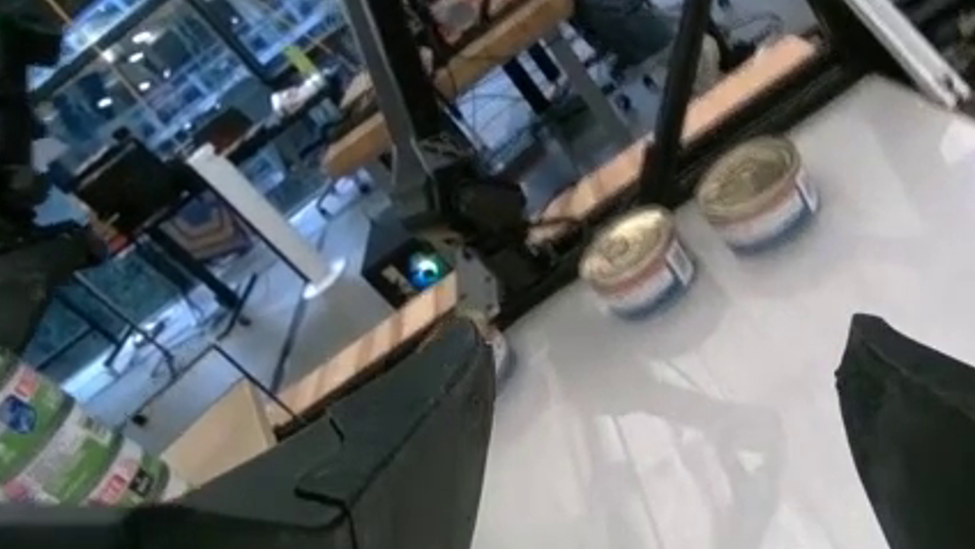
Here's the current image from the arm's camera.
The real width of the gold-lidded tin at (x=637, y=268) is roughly eight centimetres.
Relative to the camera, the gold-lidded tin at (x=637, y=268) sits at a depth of fifty-five centimetres.
